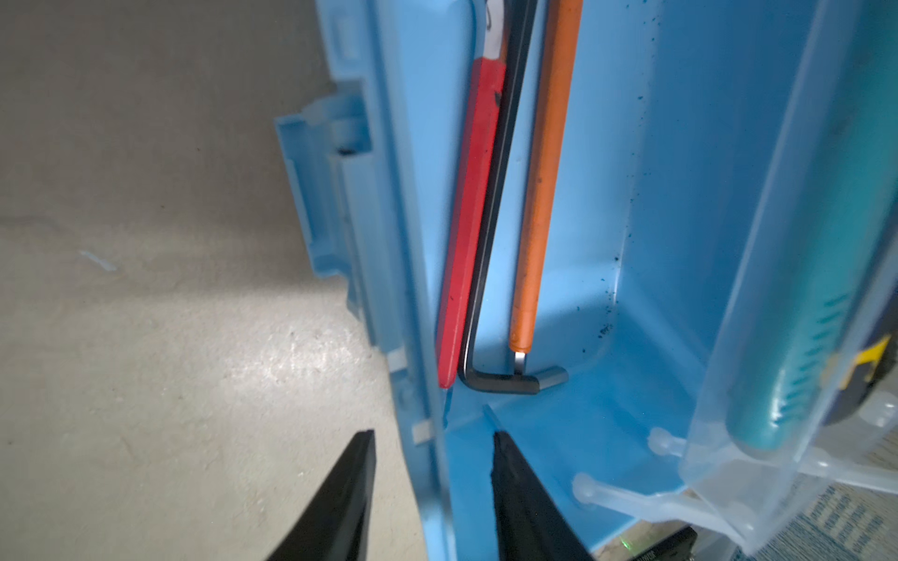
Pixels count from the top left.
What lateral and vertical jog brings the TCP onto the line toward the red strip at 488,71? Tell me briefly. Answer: Approximately 21 millimeters to the right and 97 millimeters up.
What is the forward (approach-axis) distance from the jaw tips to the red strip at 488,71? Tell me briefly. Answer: That'd be 67 millimeters.
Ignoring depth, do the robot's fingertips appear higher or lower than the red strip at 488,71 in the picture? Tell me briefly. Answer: The robot's fingertips are lower in the picture.
